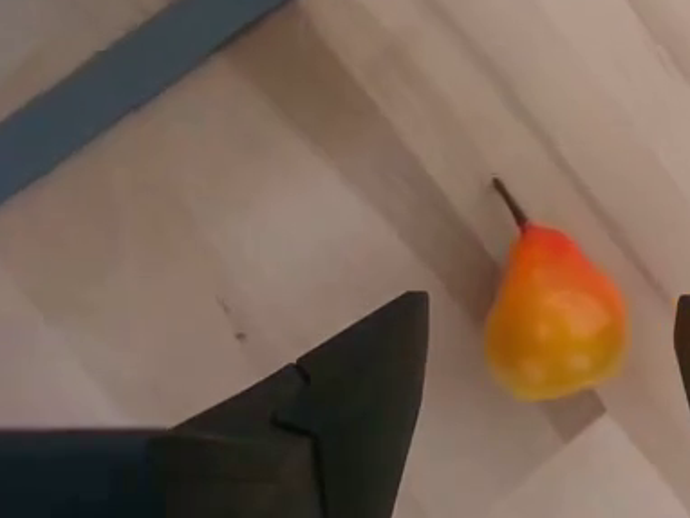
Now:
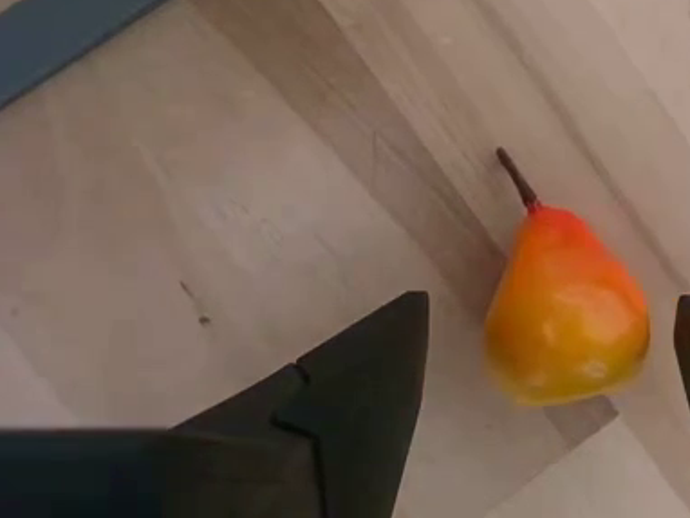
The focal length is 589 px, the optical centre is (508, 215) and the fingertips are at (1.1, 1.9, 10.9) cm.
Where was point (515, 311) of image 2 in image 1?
[512, 317]
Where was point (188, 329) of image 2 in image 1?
[225, 343]
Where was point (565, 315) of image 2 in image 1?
[555, 319]
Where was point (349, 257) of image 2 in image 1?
[365, 274]
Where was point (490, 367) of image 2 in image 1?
[492, 367]
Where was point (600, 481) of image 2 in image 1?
[595, 473]
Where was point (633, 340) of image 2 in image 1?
[612, 336]
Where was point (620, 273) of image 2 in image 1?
[603, 282]
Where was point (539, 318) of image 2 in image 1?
[532, 322]
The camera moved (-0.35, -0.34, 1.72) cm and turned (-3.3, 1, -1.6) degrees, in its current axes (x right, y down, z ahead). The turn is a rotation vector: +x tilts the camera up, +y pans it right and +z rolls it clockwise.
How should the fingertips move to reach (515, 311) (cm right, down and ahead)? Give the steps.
Same point in image 1: (512, 317)
Lens distortion: small
Without the rotation = (512, 317) rotated by (3.3, -1, 1.6) degrees = (499, 282)
Disparity in y = 282 - 311 = -29 px
Pixels from centre = 282 - 215 = 67 px
Depth = (focal length * move down - pixels from centre * move ahead) / disparity = (589 * (-0.34) - 67 * 1.72) / (-29) = (-200.26 - 115.24) / (-29) = -315.5 / (-29) = 10.9 cm
Right of the camera = (x - centre x) * depth / focal length = (515 - 508) * 10.9 / 589 = 0.1 cm
Down from the camera = (y - centre y) * depth / focal length = (311 - 215) * 10.9 / 589 = 1.8 cm
From the fingertips = (right, down, depth) - fingertips = (0.1, 1.8, 10.9) - (1.1, 1.9, 10.9) = (-1.0, -0.1, 0.0) cm
Between the fingers? yes
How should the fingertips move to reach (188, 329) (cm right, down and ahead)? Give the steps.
Same point in image 1: (225, 343)
Lens distortion: small
Without the rotation = (225, 343) rotated by (3.3, -1, 1.6) degrees = (212, 301)
Disparity in y = 301 - 329 = -28 px
Pixels from centre = 301 - 215 = 86 px
Depth = (focal length * move down - pixels from centre * move ahead) / disparity = (589 * (-0.34) - 86 * 1.72) / (-28) = (-200.26 - 147.92) / (-28) = -348.18 / (-28) = 12.4 cm
Right of the camera = (x - centre x) * depth / focal length = (188 - 508) * 12.4 / 589 = -6.7 cm
Down from the camera = (y - centre y) * depth / focal length = (329 - 215) * 12.4 / 589 = 2.4 cm
From the fingertips = (right, down, depth) - fingertips = (-6.7, 2.4, 12.4) - (1.1, 1.9, 10.9) = (-7.8, 0.5, 1.5) cm
Between the fingers? no
